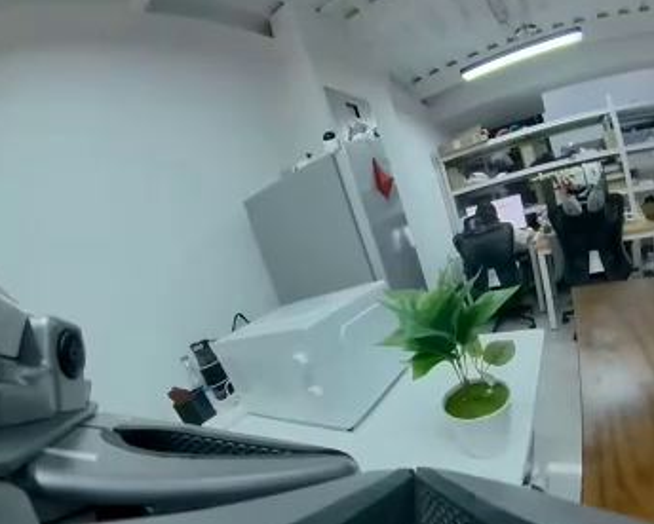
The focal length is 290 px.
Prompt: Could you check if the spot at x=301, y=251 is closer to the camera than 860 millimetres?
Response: No

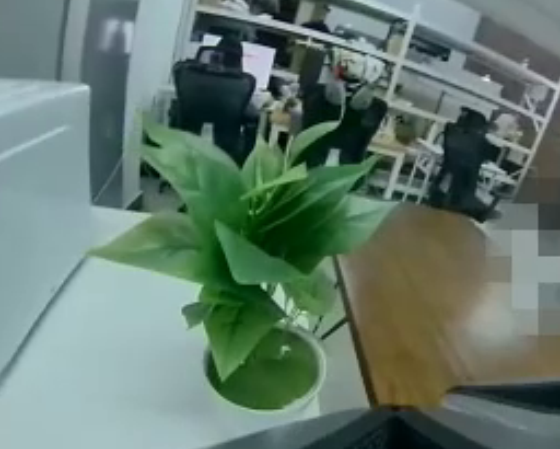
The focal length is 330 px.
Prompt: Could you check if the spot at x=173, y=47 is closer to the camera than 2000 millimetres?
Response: No

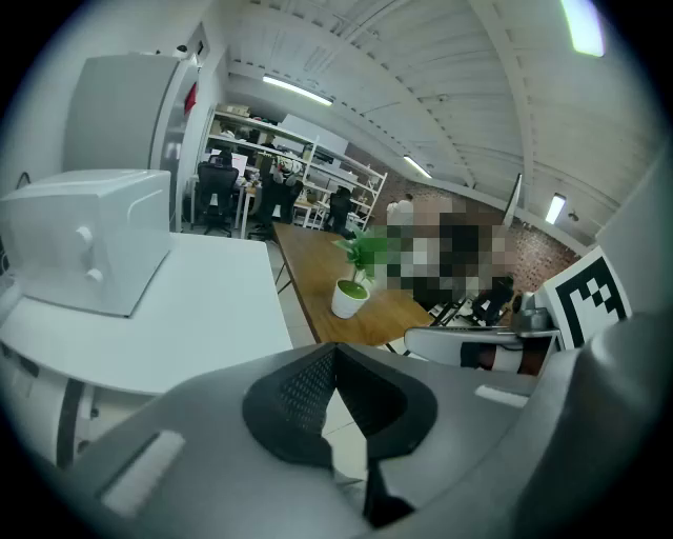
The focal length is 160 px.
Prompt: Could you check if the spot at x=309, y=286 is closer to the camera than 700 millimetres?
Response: Yes

